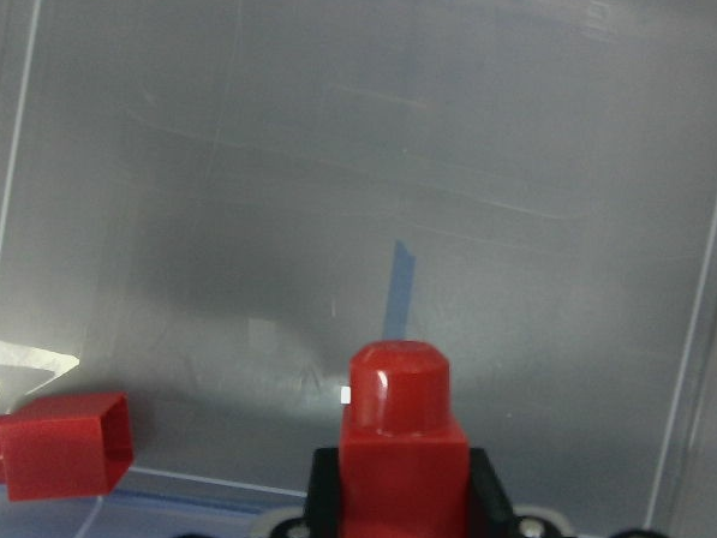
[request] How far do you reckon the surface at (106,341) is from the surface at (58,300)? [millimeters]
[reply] 26 millimeters
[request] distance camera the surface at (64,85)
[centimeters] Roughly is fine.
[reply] 23 centimeters
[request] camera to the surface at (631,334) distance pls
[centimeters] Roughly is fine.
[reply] 26 centimeters
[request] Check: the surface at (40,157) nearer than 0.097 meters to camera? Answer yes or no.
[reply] no
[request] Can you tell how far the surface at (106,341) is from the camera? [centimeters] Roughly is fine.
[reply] 24 centimeters
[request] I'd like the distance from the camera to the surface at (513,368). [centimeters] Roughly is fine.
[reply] 25 centimeters
